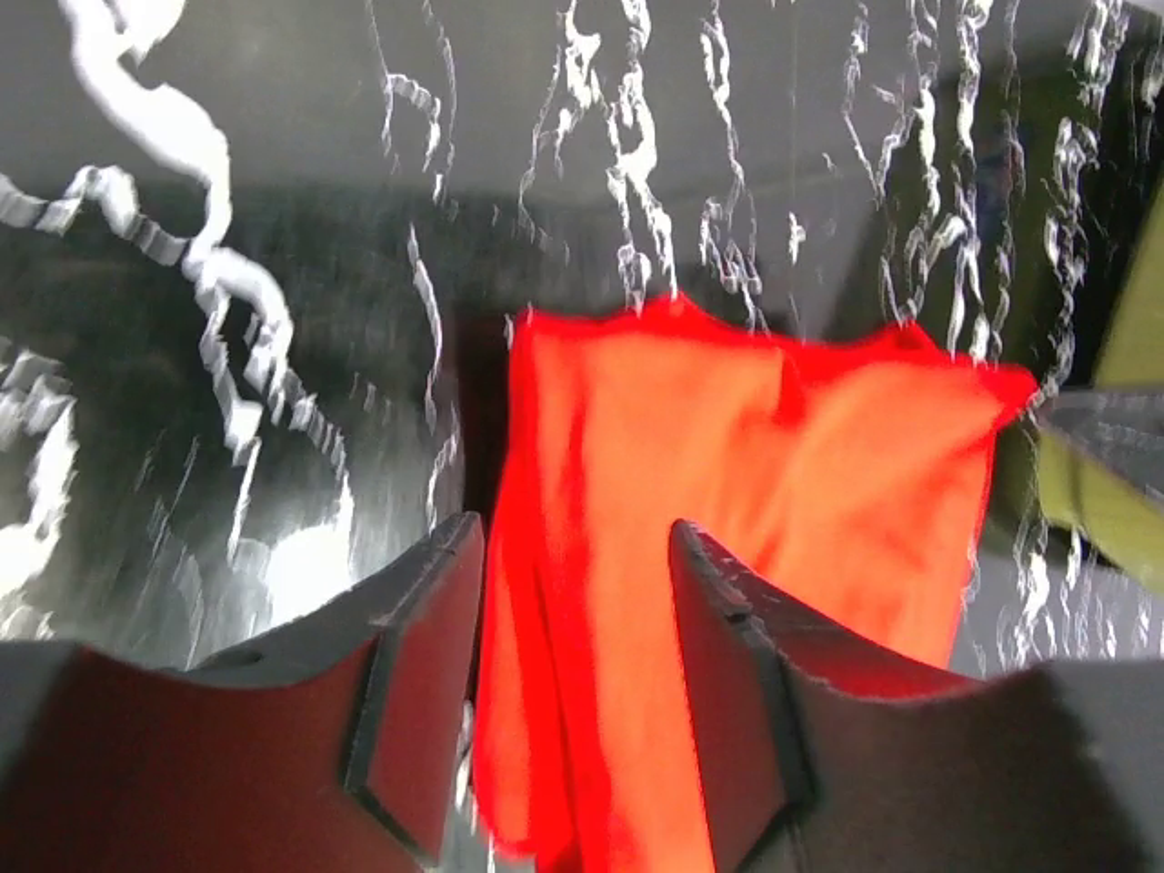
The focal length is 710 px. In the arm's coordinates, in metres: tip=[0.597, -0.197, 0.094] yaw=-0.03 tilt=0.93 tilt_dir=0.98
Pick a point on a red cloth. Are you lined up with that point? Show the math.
Red cloth: at (833, 462)
Where the gripper would land if it went straight down: (437, 484)
Offset right in the image ≈ 0.146 m
Offset up in the image ≈ -0.001 m
Image right, in the arm's axes = (cos(yaw), sin(yaw)) = (cos(-0.03), sin(-0.03)) = (1.000, -0.030)
Image up, in the arm's axes = (-sin(yaw), cos(yaw)) = (0.030, 1.000)
Move = offset right · image right + offset up · image up = 0.146 · (1.000, -0.030) + (-0.001) · (0.030, 1.000) = (0.146, -0.005) m
Target = tip + move = (0.597, -0.197) + (0.146, -0.005) = (0.743, -0.202) m
Distance to move = √(0.146² + (-0.005)²) = 0.146 m
Lined up (within 0.02 m)? 0.146 ≥ 0.02, so no
